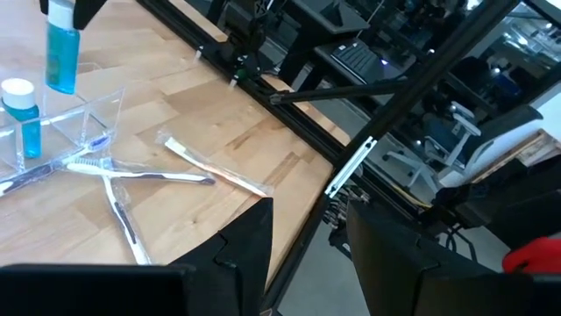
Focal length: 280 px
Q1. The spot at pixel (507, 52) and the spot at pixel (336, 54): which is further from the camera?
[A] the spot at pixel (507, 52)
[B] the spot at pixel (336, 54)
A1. [A]

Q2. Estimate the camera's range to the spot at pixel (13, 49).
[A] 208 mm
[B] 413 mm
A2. [B]

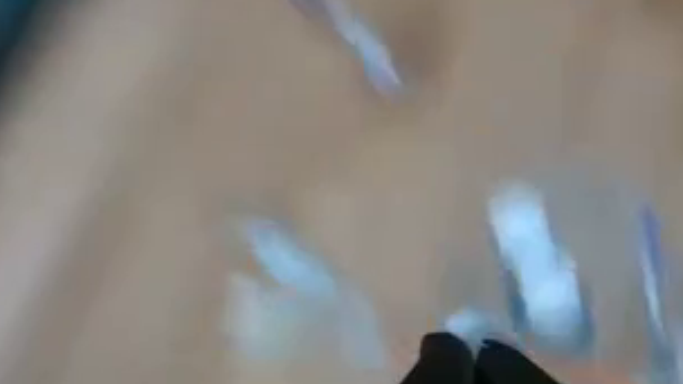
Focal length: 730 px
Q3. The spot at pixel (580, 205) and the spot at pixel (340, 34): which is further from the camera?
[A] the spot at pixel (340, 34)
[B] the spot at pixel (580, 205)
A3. [A]

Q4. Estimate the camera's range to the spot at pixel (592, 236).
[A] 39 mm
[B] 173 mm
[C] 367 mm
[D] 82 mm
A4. [C]

